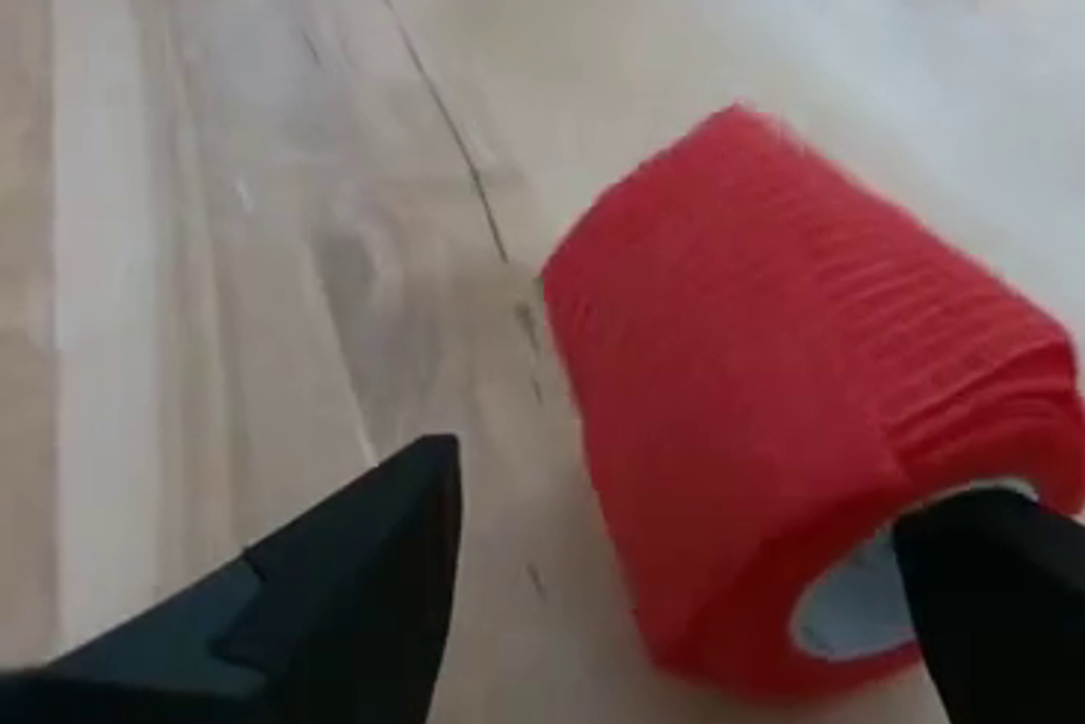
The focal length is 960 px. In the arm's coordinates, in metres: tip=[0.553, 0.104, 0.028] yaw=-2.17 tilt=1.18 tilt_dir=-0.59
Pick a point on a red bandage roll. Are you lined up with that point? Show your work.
Red bandage roll: at (811, 447)
Where the gripper would land if lowered vertically: (688, 481)
Offset right in the image ≈ 0.010 m
Offset up in the image ≈ -0.011 m (measured in the arm's xy plane; from this camera angle, the point appears above the landing spot)
Image right, in the arm's axes = (cos(yaw), sin(yaw)) = (cos(-2.17), sin(-2.17)) = (-0.564, -0.826)
Image up, in the arm's axes = (-sin(yaw), cos(yaw)) = (0.826, -0.564)
Move = offset right × image right + offset up × image up = 0.010 × (-0.564, -0.826) + (-0.011) × (0.826, -0.564) = (-0.015, -0.002) m
Goal = tip + move = (0.553, 0.104) + (-0.015, -0.002) = (0.538, 0.102) m
Length of the move = √((-0.015)² + (-0.002)²) = 0.015 m
Lined up (within 0.02 m)? 0.015 < 0.02, so yes
